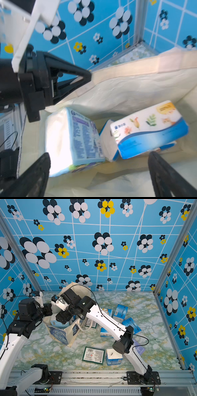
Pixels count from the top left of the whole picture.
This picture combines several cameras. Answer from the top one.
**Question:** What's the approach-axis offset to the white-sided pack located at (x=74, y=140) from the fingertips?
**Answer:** 0.078 metres

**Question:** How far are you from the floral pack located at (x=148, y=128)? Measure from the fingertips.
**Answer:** 0.154 metres

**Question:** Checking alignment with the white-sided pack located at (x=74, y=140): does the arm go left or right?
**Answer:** left

